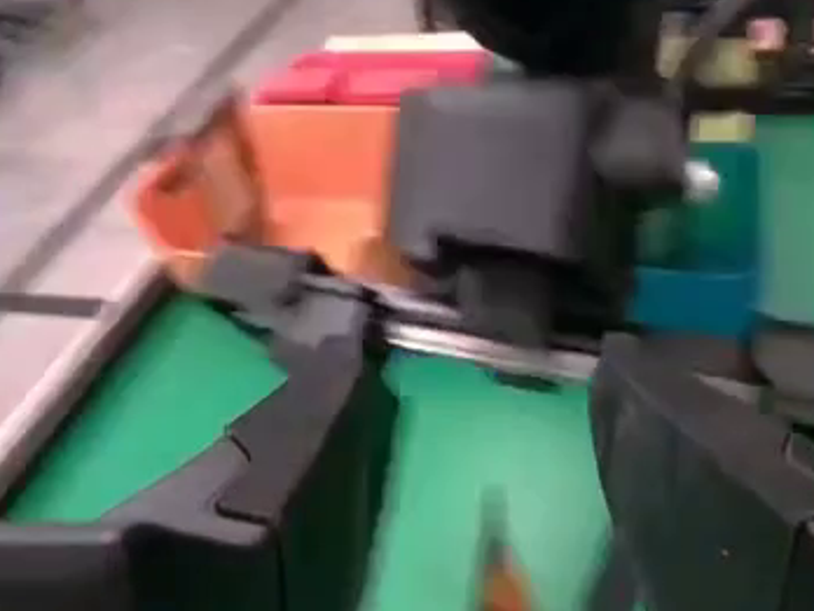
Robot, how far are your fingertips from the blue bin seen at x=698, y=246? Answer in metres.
The distance separating the blue bin seen at x=698, y=246 from the fingertips is 0.422 m.

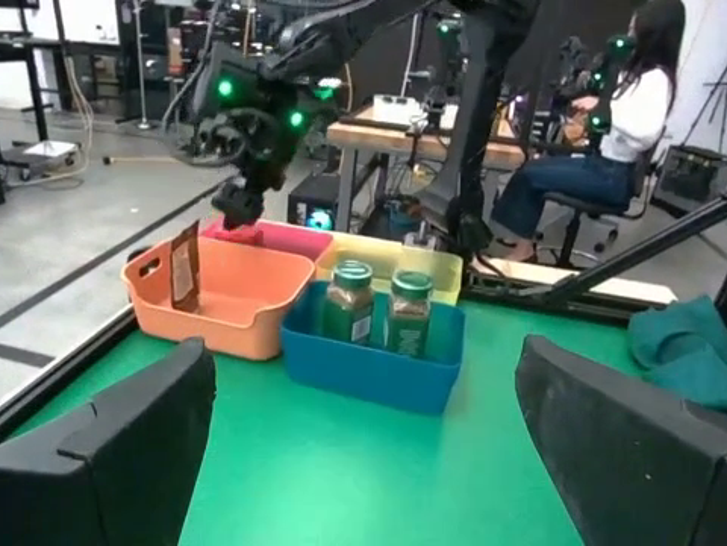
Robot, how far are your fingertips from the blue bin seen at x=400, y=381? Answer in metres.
The distance separating the blue bin seen at x=400, y=381 from the fingertips is 0.407 m.

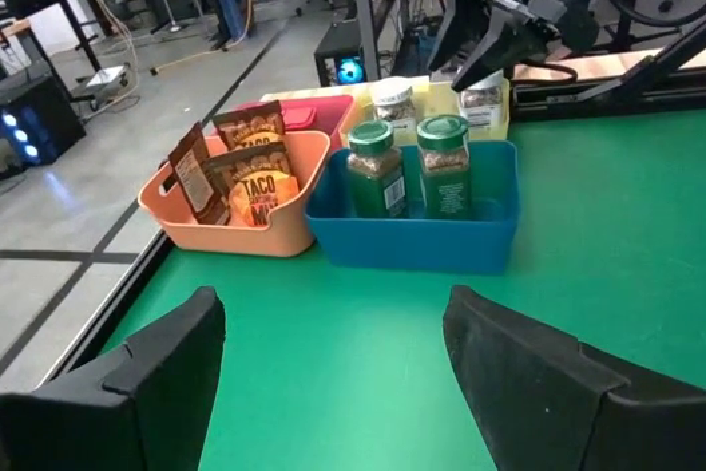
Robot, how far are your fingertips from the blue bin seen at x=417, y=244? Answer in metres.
The distance separating the blue bin seen at x=417, y=244 from the fingertips is 0.303 m.

